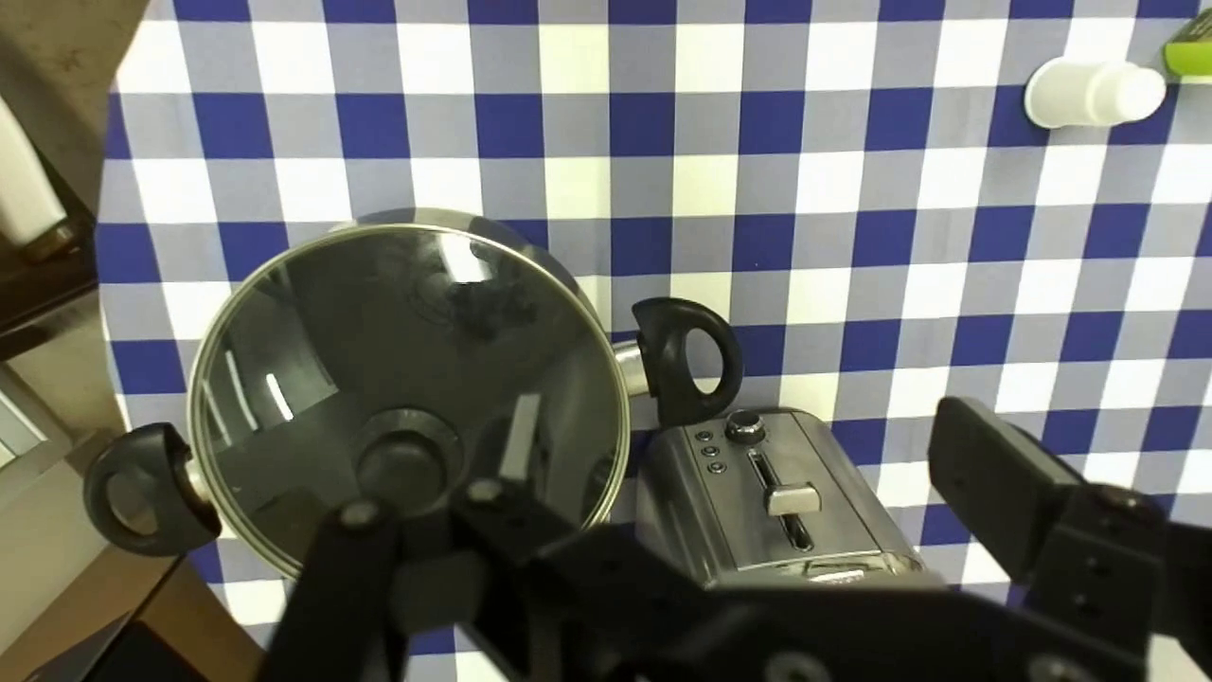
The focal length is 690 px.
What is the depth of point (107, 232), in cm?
45.3
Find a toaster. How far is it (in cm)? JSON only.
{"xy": [759, 510], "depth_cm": 41.4}
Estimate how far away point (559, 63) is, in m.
0.44
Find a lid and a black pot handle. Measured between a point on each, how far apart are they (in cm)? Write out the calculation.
Lid: pixel (381, 344), depth ≈ 36.0 cm
Black pot handle: pixel (145, 456), depth ≈ 40.0 cm
Difference in the image plane ≈ 16.2 cm
Depth difference = 40.0 − 36.0 = 4.0 cm
Straight-line distance = √(difference in the image plane² + depth difference²) = √(16.2² + 4.0²) = 16.7 cm
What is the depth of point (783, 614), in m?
0.09
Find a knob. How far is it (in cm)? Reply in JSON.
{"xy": [742, 429], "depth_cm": 48.0}
